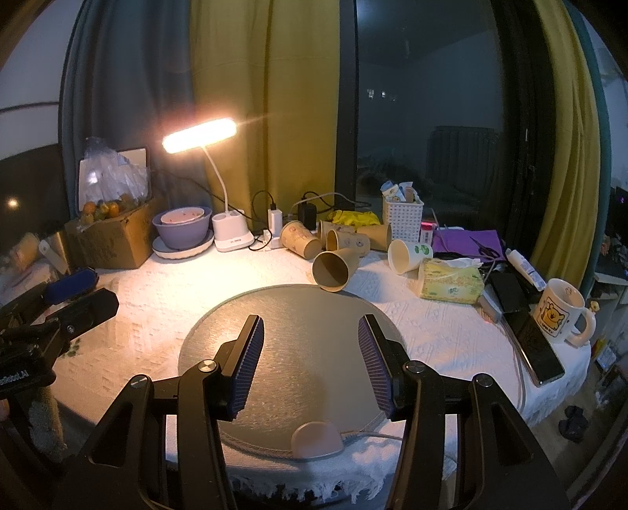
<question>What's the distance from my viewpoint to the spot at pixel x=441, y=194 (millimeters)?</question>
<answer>811 mm</answer>
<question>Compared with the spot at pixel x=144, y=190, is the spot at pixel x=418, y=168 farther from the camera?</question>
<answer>yes</answer>
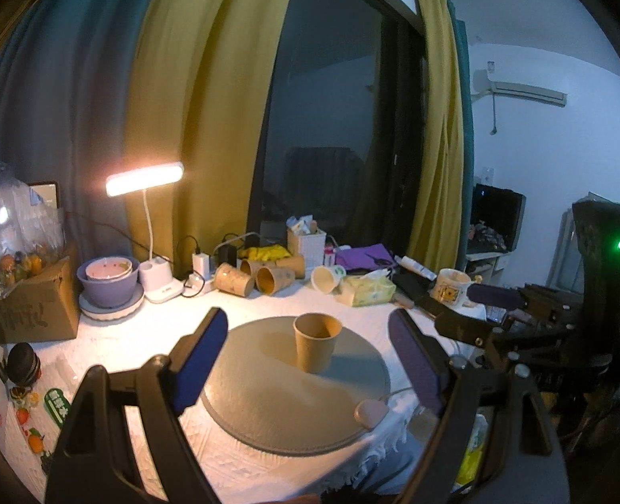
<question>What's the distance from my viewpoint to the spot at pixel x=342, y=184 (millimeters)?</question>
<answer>1143 mm</answer>
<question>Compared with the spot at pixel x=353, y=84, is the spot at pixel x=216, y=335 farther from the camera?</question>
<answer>no</answer>
